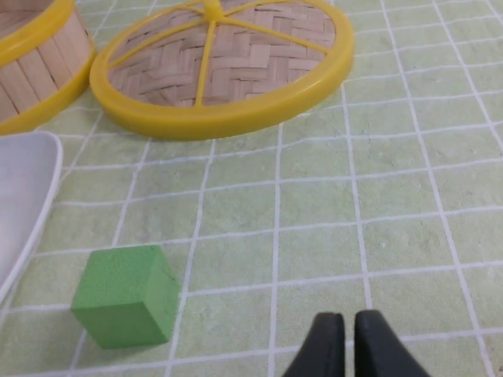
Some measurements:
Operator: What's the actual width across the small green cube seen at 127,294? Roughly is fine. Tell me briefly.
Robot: The small green cube seen at 127,294 has a width of 5 cm.
